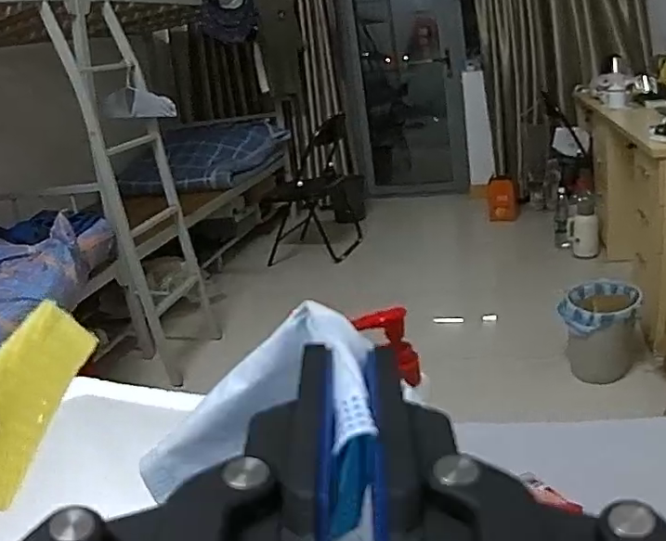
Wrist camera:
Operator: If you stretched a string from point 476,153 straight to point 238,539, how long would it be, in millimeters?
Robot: Approx. 3941 millimeters
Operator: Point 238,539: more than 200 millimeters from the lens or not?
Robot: No
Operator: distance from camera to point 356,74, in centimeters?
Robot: Approx. 386.1 centimeters
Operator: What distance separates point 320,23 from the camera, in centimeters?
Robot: Approx. 361.3 centimeters
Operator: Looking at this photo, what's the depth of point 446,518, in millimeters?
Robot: Approx. 76 millimeters
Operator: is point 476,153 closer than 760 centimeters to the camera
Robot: Yes
